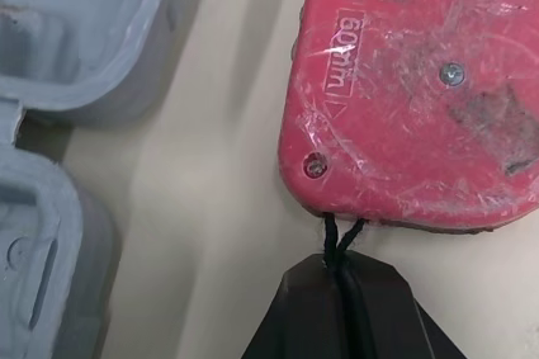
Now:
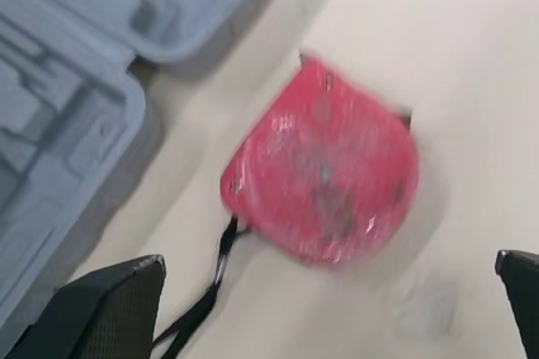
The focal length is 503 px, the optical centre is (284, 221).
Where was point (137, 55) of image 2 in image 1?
[26, 109]
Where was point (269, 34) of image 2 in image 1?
[228, 11]
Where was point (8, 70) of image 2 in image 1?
out of view
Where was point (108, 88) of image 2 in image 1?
out of view
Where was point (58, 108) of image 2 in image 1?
out of view
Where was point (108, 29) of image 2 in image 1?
out of view
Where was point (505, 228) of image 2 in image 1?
out of view
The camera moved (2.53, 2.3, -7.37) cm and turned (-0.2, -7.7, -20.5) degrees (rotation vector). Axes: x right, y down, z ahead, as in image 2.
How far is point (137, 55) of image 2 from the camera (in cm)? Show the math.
Match in image 1: (26, 109)
Lens distortion: small
With the camera's turn undone = (26, 109) rotated by (0.2, 7.7, 20.5) degrees = (157, 45)
Shift in x = 157 - 137 = 20 px
Pixels from centre = 157 - 284 = -127 px
Depth = (focal length * move right - pixels from centre * move ahead) / shift = (503 * 2.53 - (-127) * (-7.37)) / 20 = (1272.59 - 935.99) / 20 = 336.6 / 20 = 16.8 cm
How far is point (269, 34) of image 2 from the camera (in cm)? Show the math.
Match in image 1: (228, 11)
Lens distortion: small
With the camera's turn undone = (228, 11) rotated by (0.2, 7.7, 20.5) degrees = (372, 14)
Shift in x = 372 - 269 = 103 px
Pixels from centre = 372 - 284 = 88 px
Depth = (focal length * move right - pixels from centre * move ahead) / shift = (503 * 2.53 - 88 * (-7.37)) / 103 = (1272.59 - (-648.56)) / 103 = 1921.15 / 103 = 18.7 cm
